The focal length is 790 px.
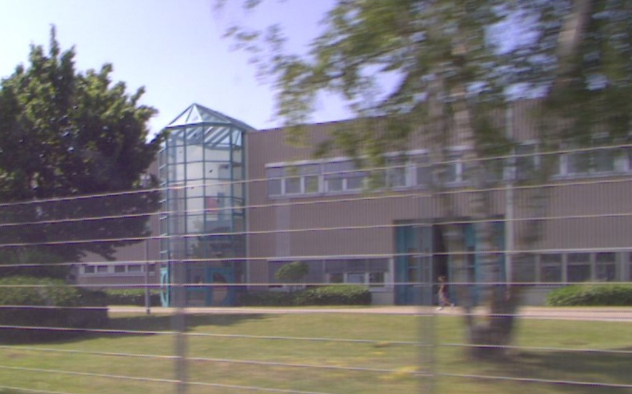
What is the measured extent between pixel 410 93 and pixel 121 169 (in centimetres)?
1762

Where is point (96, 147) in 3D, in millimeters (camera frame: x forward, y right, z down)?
(25318, -7213, -1628)

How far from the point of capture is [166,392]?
302 inches

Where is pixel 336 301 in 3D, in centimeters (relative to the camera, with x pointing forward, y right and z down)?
(4271, 97, 539)

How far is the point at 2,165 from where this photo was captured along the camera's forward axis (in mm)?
22416

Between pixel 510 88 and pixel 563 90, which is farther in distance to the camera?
pixel 510 88

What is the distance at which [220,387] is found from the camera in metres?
7.86

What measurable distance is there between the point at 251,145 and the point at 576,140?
4158 cm

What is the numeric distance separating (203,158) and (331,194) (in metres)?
7.67

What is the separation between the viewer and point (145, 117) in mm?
24968

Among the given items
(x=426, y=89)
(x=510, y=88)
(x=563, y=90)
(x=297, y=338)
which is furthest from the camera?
(x=297, y=338)

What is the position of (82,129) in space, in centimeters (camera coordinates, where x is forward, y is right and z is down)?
(2335, -709, -205)

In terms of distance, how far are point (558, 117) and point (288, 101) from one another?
9.19ft

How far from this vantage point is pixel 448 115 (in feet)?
30.5

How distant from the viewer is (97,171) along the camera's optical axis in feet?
76.4

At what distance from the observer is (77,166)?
77.4 ft

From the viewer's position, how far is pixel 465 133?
860 centimetres

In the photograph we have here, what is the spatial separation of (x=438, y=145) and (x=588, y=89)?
4.79 ft

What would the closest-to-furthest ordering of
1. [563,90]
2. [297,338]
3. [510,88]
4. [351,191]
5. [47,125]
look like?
[563,90] → [510,88] → [297,338] → [47,125] → [351,191]

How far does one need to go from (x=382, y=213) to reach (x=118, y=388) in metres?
38.1

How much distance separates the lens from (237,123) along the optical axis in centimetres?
5103

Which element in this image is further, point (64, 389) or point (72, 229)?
point (72, 229)

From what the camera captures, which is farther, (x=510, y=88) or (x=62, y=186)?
(x=62, y=186)
